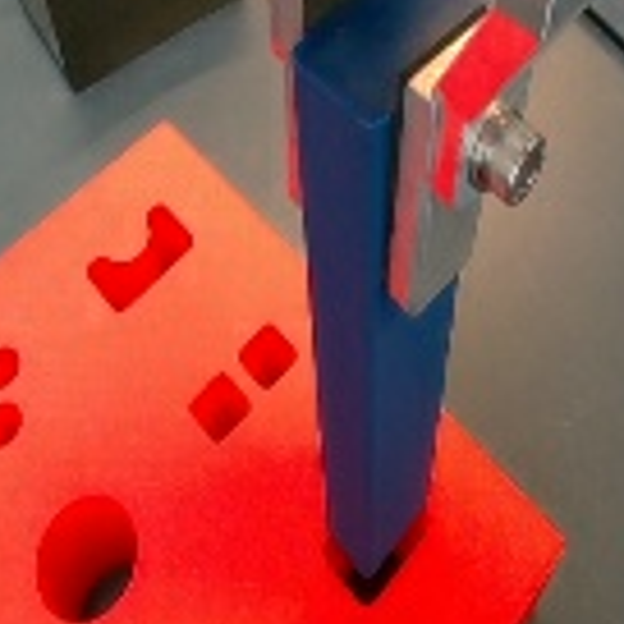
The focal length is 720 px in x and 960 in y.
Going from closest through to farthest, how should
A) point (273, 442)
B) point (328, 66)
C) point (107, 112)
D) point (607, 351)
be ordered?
point (328, 66)
point (273, 442)
point (607, 351)
point (107, 112)

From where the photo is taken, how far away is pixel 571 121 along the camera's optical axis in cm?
40.9

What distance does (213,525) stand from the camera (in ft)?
0.829

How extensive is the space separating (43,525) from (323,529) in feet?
0.327

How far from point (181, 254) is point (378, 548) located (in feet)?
0.492

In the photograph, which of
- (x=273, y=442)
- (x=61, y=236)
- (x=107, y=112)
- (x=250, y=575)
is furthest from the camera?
(x=107, y=112)

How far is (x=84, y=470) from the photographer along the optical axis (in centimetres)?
26.4

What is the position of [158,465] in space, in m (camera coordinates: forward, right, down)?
(0.264, -0.056, 0.043)

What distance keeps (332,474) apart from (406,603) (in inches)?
2.19

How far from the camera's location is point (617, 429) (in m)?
0.319

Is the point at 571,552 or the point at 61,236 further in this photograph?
the point at 61,236

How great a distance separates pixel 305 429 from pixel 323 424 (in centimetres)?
7.5

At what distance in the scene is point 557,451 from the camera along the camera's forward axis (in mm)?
315

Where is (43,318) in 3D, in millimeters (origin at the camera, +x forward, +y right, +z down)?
(296, -109, 2)

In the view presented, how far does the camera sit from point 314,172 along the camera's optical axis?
0.140 metres

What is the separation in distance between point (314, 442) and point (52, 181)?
0.219m

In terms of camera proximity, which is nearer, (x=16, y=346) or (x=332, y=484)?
(x=332, y=484)

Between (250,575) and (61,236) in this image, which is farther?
(61,236)

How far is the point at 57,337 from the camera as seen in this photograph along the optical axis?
0.291 meters

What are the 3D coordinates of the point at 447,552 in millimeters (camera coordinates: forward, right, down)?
(245, 47, 63)

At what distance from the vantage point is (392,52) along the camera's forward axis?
0.410ft

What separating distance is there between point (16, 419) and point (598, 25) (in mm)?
374

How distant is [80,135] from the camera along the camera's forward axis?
0.418 m
